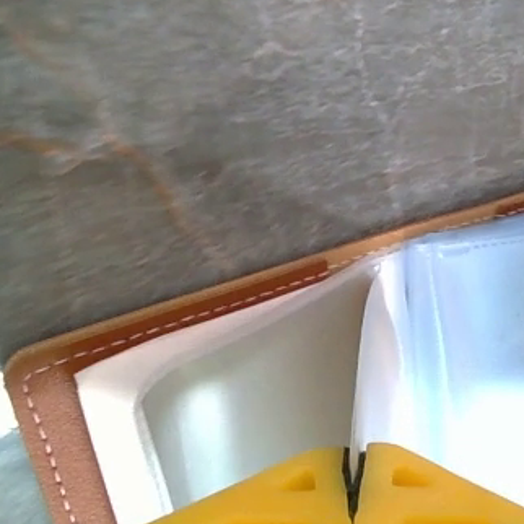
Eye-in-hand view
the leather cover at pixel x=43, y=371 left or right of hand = left
